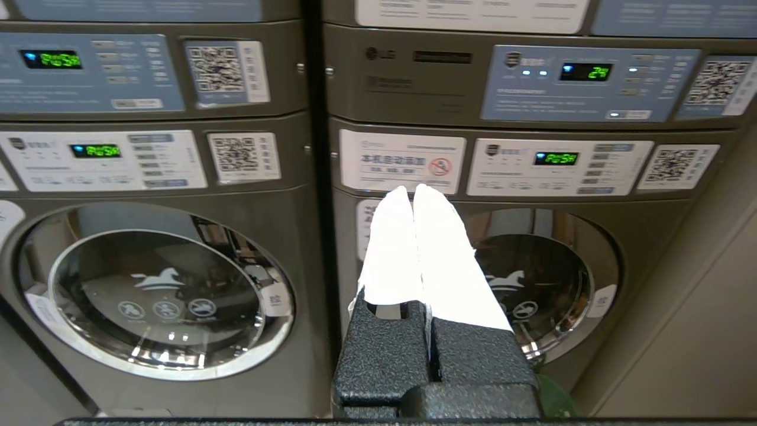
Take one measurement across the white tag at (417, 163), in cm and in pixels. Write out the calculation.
Real size ≈ 19.2 cm
Edges: (340, 158), (461, 166)
Apparent size = √((461 − 340)² + (166 − 158)²) = 121 px
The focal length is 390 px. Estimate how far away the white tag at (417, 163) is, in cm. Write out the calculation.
Depth = focal length × real size ÷ apparent size = 390 × 19.2 ÷ 121 = 61.9 cm
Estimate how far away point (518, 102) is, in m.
0.538
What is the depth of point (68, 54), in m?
0.494
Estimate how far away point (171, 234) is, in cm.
69.9
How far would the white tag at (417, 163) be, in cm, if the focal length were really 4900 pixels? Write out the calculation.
Depth = focal length × real size ÷ apparent size = 4900 × 19.2 ÷ 121 = 777.5 cm
